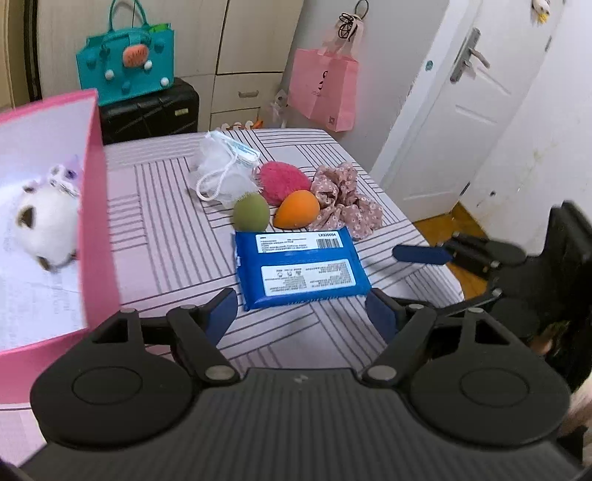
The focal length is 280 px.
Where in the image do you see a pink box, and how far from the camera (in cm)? 96,236, 17 cm
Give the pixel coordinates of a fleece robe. no fleece robe visible
